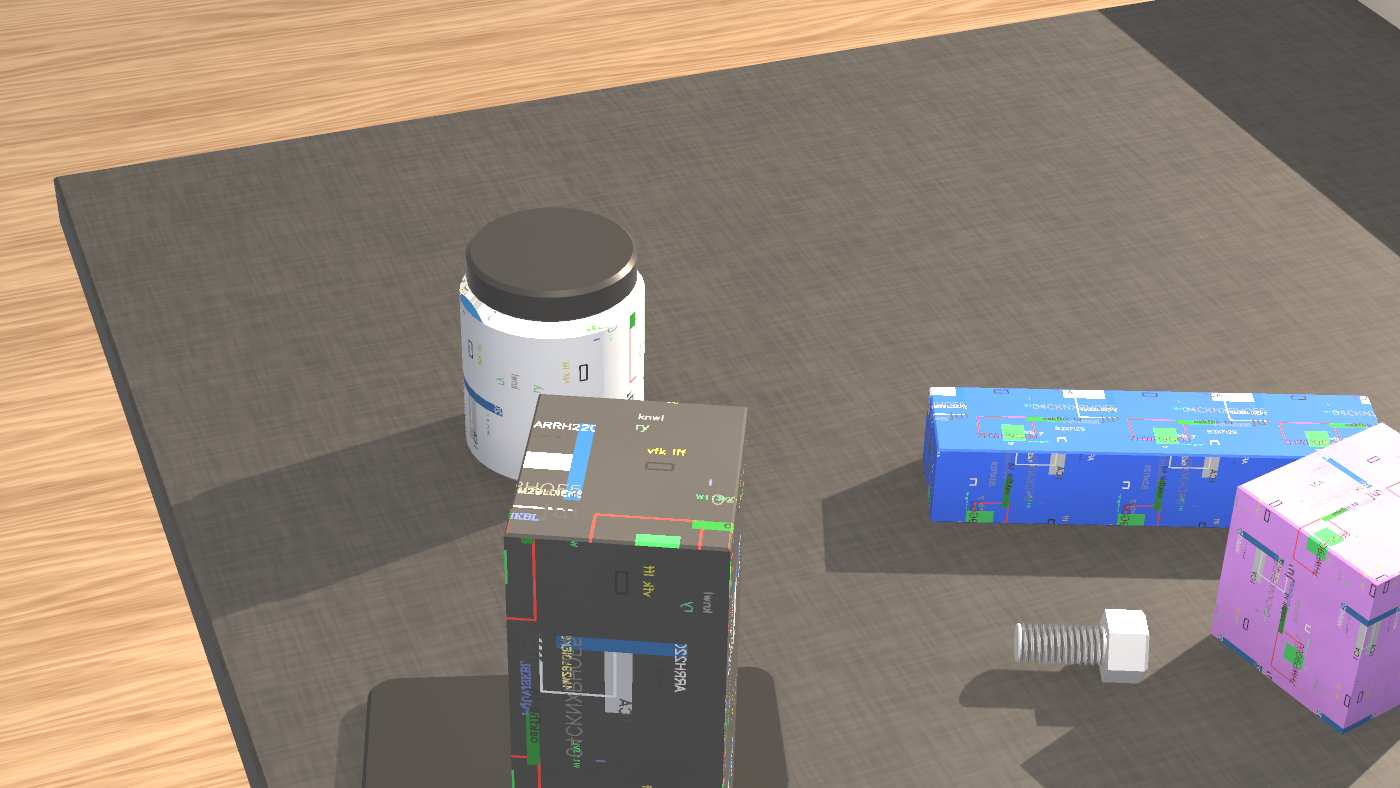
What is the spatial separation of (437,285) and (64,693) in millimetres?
826

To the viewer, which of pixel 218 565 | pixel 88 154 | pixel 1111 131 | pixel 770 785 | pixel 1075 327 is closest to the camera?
pixel 770 785

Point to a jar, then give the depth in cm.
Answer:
[546, 323], 96.4 cm

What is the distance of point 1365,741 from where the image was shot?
89.0 cm

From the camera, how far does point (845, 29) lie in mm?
2838

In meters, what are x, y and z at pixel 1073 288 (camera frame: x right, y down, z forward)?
(0.184, -0.052, 1.156)

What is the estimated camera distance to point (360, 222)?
1.195 metres

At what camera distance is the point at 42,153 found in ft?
8.343

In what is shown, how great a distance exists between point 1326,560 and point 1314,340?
274mm

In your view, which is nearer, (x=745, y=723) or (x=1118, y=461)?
(x=745, y=723)

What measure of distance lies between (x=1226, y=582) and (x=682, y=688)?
1.017ft

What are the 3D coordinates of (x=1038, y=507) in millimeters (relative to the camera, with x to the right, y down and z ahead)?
(143, 48, 992)

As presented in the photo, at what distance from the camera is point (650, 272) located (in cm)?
116.1

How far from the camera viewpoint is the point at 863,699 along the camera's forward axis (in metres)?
0.904

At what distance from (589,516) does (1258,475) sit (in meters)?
0.405

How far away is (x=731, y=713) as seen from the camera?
0.754 metres

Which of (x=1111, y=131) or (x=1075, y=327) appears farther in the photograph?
(x=1111, y=131)

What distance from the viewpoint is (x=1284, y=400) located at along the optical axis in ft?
3.317
